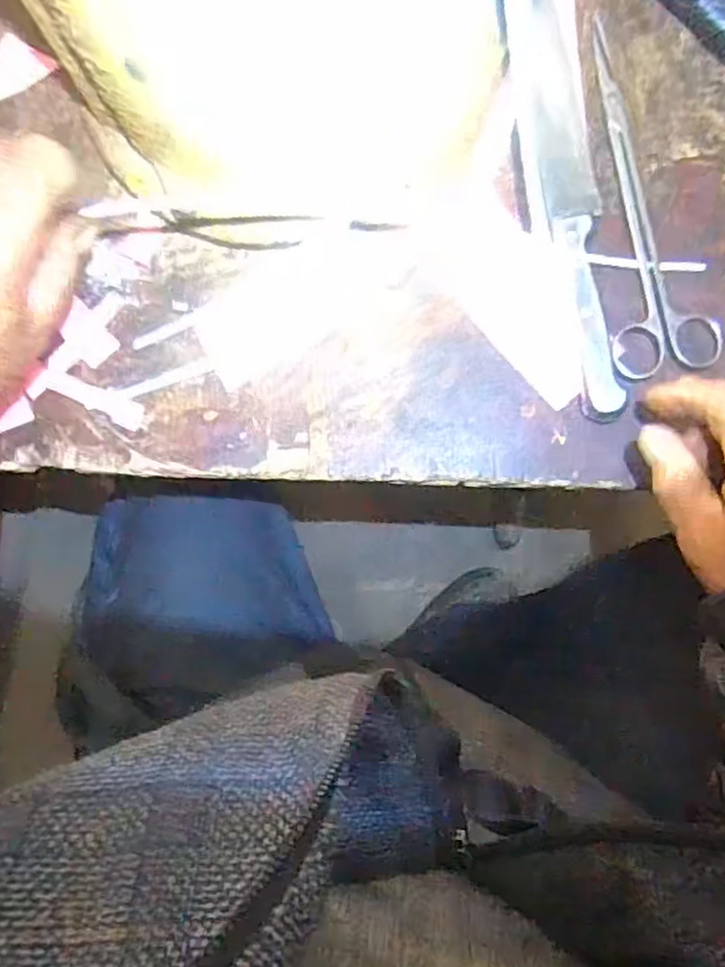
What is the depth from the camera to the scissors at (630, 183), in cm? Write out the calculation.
Edge pixels: (600, 19), (623, 377)
Real span across the view ≈ 20.8 cm
Span in pixels = √((623 − 600)² + (377 − 19)²) = 359 px
Focal length ≈ 690 px
Distance from the camera = focal length × real span ÷ span in pixels = 690 × 20.8 ÷ 359 = 40.0 cm
